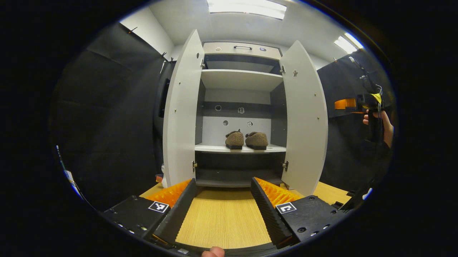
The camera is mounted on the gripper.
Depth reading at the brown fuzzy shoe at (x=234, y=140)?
48.1 centimeters.
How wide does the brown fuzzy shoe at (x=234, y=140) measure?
8.1 centimeters.
